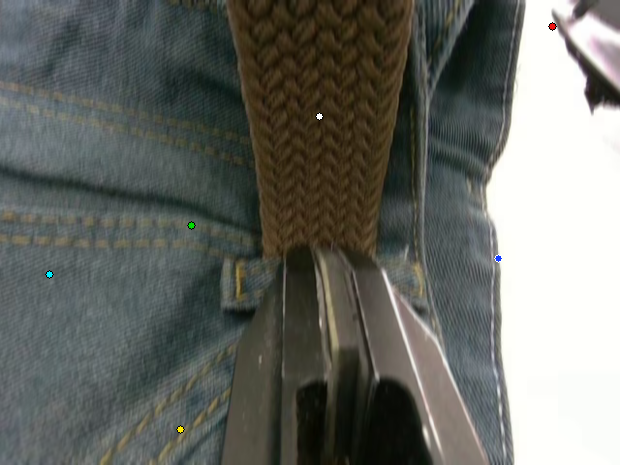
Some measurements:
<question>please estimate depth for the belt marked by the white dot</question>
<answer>7.0 centimeters.</answer>
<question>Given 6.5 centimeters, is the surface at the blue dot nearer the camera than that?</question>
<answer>No.</answer>
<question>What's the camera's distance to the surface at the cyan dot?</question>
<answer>Roughly 8.2 centimeters.</answer>
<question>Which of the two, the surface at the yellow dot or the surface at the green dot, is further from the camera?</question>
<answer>The surface at the green dot is the farther one.</answer>
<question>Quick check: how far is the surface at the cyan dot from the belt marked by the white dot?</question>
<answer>approx 6.6 centimeters</answer>
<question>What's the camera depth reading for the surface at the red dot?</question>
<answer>It's roughly 17.8 centimeters from the lens.</answer>
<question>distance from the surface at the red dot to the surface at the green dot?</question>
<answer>Somewhere around 19.4 centimeters.</answer>
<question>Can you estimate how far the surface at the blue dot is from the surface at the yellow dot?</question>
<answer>I'd say 9.3 centimeters.</answer>
